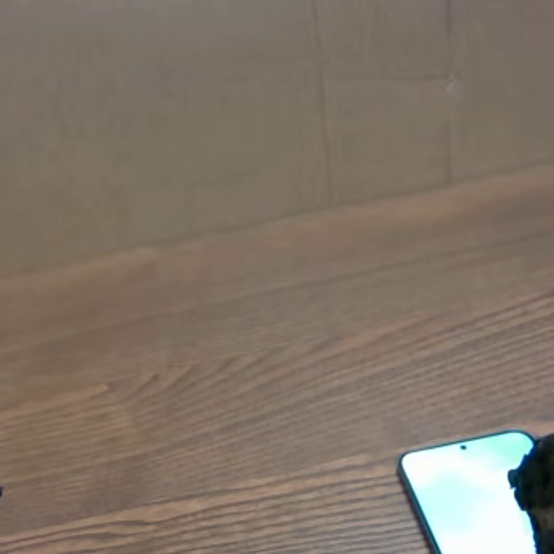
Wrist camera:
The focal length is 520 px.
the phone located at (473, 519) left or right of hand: right
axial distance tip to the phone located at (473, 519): 0.107 m
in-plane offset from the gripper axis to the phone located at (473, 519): 0.114 m to the right and 0.142 m down
